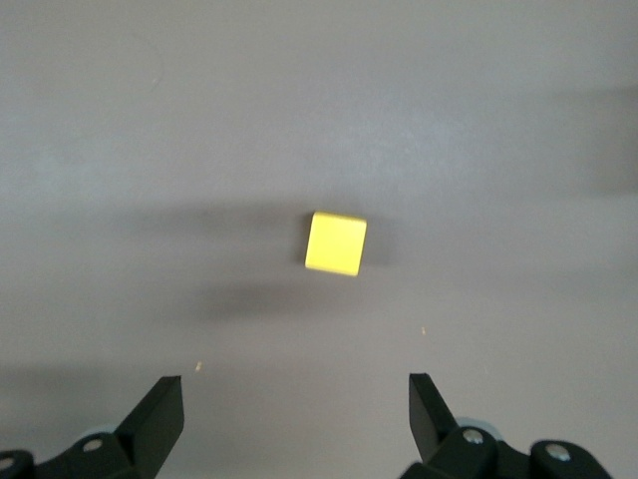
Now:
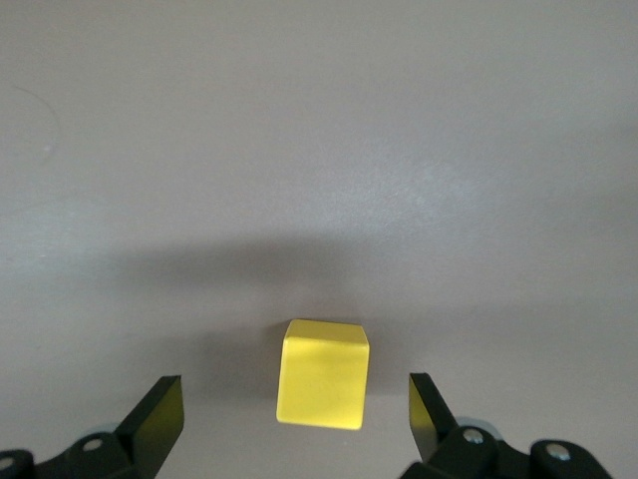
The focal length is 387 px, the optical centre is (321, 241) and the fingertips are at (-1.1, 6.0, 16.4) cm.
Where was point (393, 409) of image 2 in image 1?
[381, 277]
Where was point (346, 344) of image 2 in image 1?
[352, 221]
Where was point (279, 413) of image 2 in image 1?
[307, 262]
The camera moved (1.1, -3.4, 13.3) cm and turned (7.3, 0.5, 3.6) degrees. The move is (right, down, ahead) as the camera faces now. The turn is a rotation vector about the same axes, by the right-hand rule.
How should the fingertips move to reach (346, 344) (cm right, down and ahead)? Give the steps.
Match in image 1: (352, 221)
Lens distortion: small
Corrected for the turn = (352, 221) rotated by (-7.3, -0.5, -3.6) degrees = (349, 269)
Parallax in y = 269 - 344 = -75 px
Pixels from centre = 269 - 241 = 28 px
Depth = (focal length · move down - pixels from centre · move ahead) / parallax = (387 · (-3.4) - 28 · 13.3) / (-75) = (-1315.8 - 372.4) / (-75) = -1688.2 / (-75) = 22.5 cm
Right of the camera = (x - centre x) · depth / focal length = (346 - 321) · 22.5 / 387 = 1.5 cm
Down from the camera = (y - centre y) · depth / focal length = (344 - 241) · 22.5 / 387 = 6.0 cm
From the fingertips = (right, down, depth) - fingertips = (1.5, 6.0, 22.5) - (-1.1, 6.0, 16.4) = (2.6, 0.0, 6.1) cm
Between the fingers? no
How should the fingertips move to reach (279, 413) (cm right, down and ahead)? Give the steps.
Match in image 1: (307, 262)
Lens distortion: small
Corrected for the turn = (307, 262) rotated by (-7.3, -0.5, -3.6) degrees = (306, 313)
Parallax in y = 313 - 413 = -100 px
Pixels from centre = 313 - 241 = 72 px
Depth = (focal length · move down - pixels from centre · move ahead) / parallax = (387 · (-3.4) - 72 · 13.3) / (-100) = (-1315.8 - 957.6) / (-100) = -2273.4 / (-100) = 22.7 cm
Right of the camera = (x - centre x) · depth / focal length = (279 - 321) · 22.7 / 387 = -2.5 cm
Down from the camera = (y - centre y) · depth / focal length = (413 - 241) · 22.7 / 387 = 10.1 cm
From the fingertips = (right, down, depth) - fingertips = (-2.5, 10.1, 22.7) - (-1.1, 6.0, 16.4) = (-1.4, 4.1, 6.3) cm
Between the fingers? no
